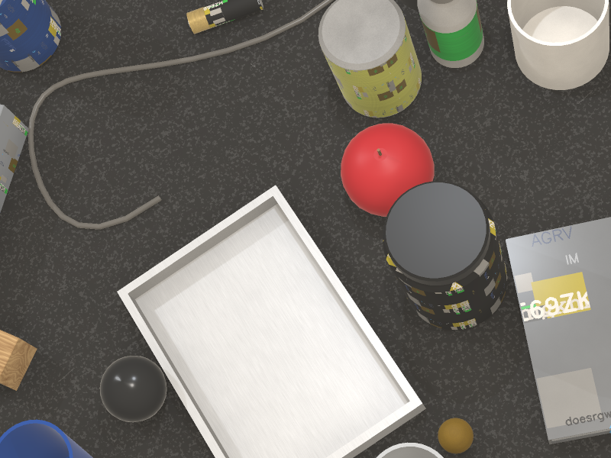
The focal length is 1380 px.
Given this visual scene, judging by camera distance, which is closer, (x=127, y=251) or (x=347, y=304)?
(x=347, y=304)

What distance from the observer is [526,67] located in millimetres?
1201

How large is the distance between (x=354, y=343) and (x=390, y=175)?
14.8 cm

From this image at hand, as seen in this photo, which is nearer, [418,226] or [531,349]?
[418,226]

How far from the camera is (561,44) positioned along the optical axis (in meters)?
1.129

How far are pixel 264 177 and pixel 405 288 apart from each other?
8.63 inches

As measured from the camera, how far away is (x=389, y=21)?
3.759 ft

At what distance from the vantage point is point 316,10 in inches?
50.56

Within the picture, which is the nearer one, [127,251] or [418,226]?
[418,226]

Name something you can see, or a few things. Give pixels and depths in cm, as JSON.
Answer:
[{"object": "ball", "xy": [133, 388], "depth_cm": 115.1}, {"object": "jar", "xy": [445, 254], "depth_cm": 103.8}]

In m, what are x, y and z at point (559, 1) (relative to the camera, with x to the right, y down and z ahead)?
(0.226, -0.202, 1.226)

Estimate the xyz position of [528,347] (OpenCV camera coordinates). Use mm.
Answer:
(182, 97, 1126)

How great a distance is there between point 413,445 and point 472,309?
13.2cm

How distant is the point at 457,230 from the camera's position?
1.042m

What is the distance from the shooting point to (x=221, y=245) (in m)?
1.231

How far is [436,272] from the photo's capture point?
3.395 ft

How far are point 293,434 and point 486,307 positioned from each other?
0.195 m

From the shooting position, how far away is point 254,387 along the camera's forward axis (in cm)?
118.3
